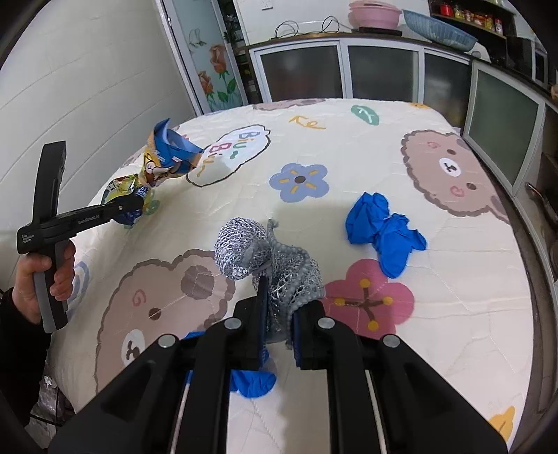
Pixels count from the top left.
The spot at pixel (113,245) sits 11 inches from the camera.
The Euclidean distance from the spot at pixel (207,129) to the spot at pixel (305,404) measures 22 inches.
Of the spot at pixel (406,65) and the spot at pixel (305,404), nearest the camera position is the spot at pixel (305,404).
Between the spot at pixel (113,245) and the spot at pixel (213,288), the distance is 9 inches.
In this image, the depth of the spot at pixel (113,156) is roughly 39 inches.
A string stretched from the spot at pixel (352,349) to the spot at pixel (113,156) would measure 59 inches.
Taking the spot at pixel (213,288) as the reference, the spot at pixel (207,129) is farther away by 11 inches.
